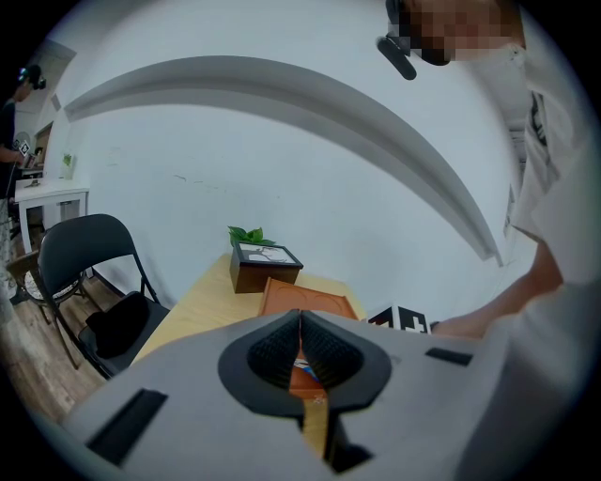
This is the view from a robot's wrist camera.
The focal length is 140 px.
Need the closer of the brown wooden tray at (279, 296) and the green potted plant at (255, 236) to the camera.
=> brown wooden tray
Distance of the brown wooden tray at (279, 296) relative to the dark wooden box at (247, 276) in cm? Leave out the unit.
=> 11.1
